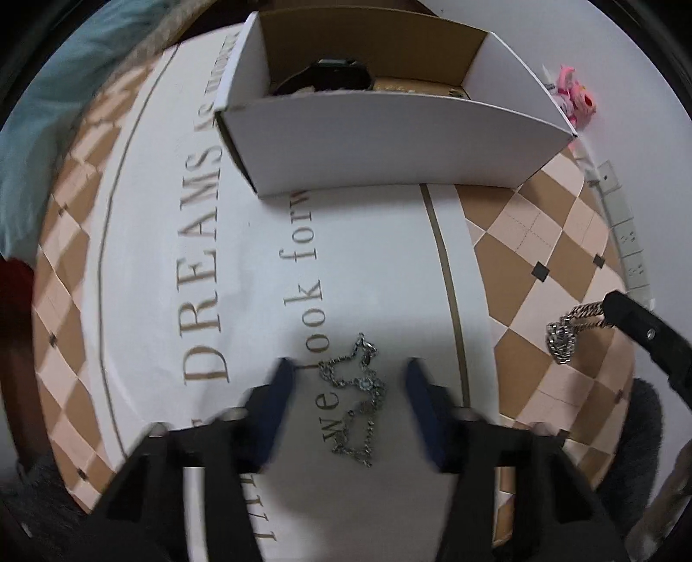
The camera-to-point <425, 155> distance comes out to 11.6 centimetres.
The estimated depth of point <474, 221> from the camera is 14.5 centimetres.
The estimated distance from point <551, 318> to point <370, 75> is 20.0 centimetres.
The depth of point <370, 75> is 12.9 centimetres.
